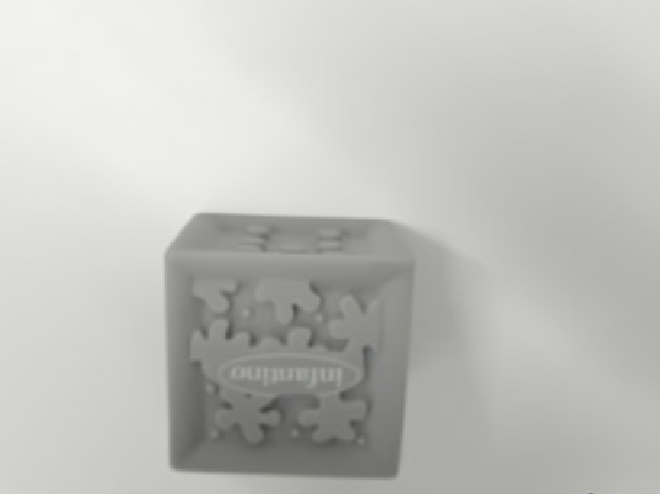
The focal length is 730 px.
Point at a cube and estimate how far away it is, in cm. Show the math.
Location: (290, 307)
Opposite edges: (167, 341), (408, 349)
Size in pixels = √((408 - 167)² + (349 - 341)²) = 241 px
True size ≈ 5.4 cm
Depth = focal length · true size / size in pixels = 730 · 5.4 / 241 = 16.4 cm
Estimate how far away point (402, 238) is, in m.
0.195
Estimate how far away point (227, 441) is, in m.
0.172
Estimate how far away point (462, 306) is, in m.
0.219
